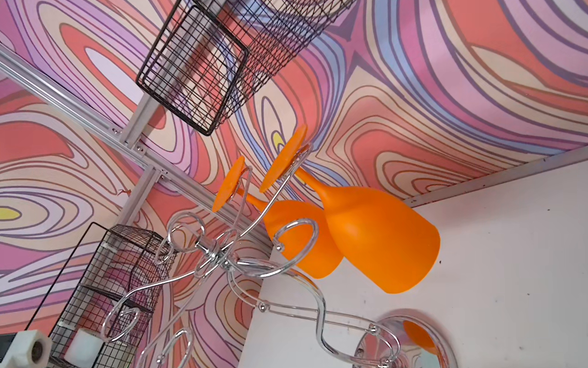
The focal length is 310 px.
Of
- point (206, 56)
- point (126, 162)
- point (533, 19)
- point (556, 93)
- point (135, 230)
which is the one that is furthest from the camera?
point (126, 162)

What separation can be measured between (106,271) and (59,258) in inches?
3.61

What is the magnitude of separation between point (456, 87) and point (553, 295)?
262 mm

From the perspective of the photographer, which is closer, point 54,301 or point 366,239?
point 366,239

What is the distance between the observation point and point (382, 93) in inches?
19.21

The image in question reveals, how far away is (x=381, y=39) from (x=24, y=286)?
71.5 centimetres

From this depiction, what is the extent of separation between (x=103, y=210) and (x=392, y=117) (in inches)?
24.12

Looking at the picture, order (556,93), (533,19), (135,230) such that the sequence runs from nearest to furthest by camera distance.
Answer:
(533,19)
(556,93)
(135,230)

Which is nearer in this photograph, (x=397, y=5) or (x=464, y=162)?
(x=397, y=5)

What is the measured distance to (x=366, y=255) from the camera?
0.31m

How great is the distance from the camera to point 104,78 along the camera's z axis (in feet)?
1.98

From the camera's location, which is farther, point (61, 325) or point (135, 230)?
point (135, 230)

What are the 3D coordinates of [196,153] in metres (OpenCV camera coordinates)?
(-0.231, -0.064, 0.713)

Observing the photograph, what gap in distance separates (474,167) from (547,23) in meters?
0.21

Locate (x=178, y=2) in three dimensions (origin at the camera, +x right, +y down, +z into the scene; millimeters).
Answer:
(-131, -189, 356)

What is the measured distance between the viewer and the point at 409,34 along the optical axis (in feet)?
1.37

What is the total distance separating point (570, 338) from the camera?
13.16 inches

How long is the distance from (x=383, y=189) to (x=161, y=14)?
481mm

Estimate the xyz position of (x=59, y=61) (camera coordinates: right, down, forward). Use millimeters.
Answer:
(-467, -225, 597)

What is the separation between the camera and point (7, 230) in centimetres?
53.1

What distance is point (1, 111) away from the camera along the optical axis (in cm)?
58.2

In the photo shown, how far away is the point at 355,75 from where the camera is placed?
47.8cm

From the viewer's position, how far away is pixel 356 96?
0.50 m
